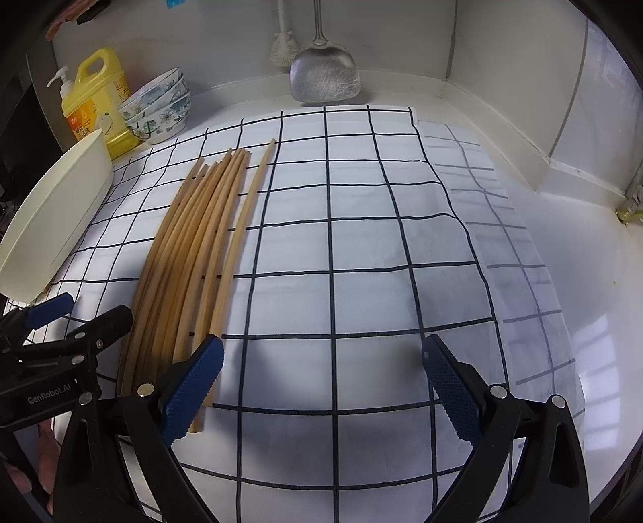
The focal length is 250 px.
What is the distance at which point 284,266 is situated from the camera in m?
0.147

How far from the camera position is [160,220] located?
0.592 ft

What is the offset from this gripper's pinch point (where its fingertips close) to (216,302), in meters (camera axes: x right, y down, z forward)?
(-0.063, -0.020, 0.005)

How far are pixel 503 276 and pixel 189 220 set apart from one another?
233 mm

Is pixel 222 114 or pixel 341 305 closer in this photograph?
pixel 341 305

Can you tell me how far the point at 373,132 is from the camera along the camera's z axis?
0.707ft

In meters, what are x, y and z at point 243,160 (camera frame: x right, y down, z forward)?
(-0.076, -0.109, 0.211)

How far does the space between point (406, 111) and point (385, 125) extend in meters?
0.034

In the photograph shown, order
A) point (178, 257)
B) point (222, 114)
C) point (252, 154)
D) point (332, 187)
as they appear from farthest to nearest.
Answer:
point (222, 114), point (252, 154), point (332, 187), point (178, 257)

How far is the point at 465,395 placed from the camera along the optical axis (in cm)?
6.6

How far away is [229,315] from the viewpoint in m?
0.133

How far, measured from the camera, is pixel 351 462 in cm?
8.9

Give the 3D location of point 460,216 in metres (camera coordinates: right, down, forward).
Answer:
(0.101, -0.043, 0.160)

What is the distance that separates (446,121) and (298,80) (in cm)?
20.8

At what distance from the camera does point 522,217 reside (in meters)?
0.165

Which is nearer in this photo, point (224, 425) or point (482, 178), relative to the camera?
point (224, 425)

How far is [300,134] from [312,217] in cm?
12.0

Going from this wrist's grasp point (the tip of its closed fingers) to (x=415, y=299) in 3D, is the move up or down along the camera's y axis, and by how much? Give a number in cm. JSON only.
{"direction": "up", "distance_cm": 2.3}

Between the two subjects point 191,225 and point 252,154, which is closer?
point 191,225

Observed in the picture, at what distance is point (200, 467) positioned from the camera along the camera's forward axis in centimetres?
8.6

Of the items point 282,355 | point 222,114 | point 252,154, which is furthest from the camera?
point 222,114

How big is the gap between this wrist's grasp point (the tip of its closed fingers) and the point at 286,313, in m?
0.027

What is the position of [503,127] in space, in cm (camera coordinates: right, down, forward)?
(22.9, -18.6, 20.9)

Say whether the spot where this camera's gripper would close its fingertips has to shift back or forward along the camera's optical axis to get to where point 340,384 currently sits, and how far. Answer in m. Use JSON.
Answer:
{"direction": "back", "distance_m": 0.019}

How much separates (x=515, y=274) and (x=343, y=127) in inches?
8.11

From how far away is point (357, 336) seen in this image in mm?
123

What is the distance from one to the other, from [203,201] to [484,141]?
1.097ft
